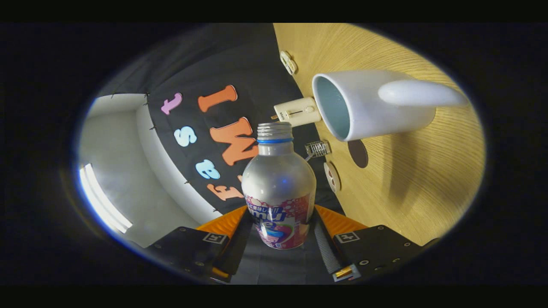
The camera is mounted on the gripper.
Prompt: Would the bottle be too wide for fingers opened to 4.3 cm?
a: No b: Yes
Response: b

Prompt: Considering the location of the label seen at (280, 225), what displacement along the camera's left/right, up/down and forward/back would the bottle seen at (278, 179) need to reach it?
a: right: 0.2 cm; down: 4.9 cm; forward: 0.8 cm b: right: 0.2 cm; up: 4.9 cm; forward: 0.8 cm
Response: a

